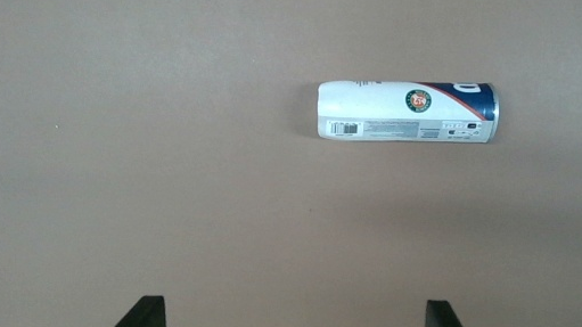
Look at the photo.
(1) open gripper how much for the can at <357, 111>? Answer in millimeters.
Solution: 69mm
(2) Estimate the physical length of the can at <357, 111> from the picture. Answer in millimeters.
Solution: 210mm
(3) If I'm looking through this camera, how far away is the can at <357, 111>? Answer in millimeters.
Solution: 516mm
